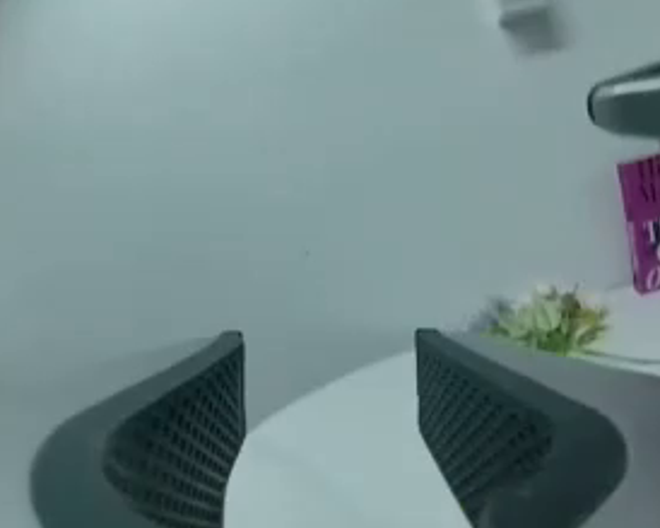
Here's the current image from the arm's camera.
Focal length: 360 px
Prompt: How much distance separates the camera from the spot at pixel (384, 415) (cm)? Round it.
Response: Depth: 55 centimeters.

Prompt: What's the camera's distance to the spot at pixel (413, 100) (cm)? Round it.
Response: Roughly 60 centimeters.

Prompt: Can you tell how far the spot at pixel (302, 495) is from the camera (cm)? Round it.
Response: Roughly 44 centimeters.

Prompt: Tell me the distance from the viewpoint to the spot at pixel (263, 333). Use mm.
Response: Close to 830 millimeters.

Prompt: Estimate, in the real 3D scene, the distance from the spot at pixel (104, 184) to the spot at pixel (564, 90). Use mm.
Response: Just about 1061 millimeters.

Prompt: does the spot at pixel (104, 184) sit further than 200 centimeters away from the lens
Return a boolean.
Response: false

